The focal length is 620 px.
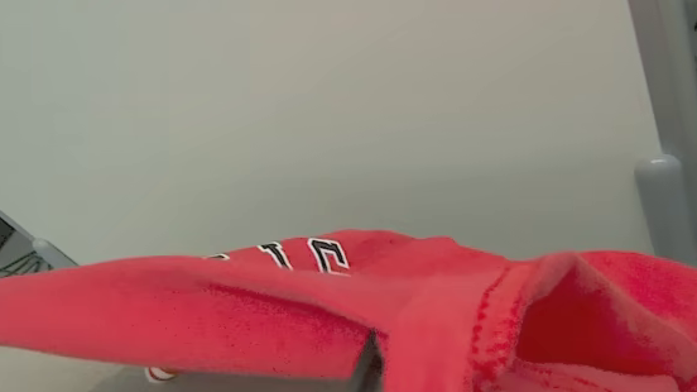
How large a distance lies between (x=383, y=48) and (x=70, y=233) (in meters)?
0.65

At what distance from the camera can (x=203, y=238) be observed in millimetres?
885

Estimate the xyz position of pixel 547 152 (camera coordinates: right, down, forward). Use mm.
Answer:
(181, -39, 560)

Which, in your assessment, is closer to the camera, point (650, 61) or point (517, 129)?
point (650, 61)

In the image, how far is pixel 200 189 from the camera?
80.3cm

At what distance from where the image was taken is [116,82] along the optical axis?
701 mm

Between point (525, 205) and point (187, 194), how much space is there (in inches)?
16.90

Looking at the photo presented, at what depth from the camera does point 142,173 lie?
819 mm

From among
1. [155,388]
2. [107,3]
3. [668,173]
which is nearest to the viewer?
[155,388]

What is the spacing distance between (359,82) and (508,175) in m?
0.17

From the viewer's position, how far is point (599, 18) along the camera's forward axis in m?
0.45

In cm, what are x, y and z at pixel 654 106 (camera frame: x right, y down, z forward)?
(24.7, -7.2, 48.8)

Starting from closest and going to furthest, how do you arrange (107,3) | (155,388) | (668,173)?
1. (155,388)
2. (668,173)
3. (107,3)

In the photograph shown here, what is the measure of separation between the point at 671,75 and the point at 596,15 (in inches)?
3.09

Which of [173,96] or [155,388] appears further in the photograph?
[173,96]

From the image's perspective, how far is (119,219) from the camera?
2.996 feet

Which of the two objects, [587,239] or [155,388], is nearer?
[155,388]

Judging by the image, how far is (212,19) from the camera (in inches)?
23.24

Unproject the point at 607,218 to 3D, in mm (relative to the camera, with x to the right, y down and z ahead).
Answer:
(252, 22, 589)

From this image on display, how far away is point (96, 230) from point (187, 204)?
197 mm

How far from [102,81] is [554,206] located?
1.631 feet

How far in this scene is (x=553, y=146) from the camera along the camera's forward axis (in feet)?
1.81

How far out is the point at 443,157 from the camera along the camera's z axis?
612mm
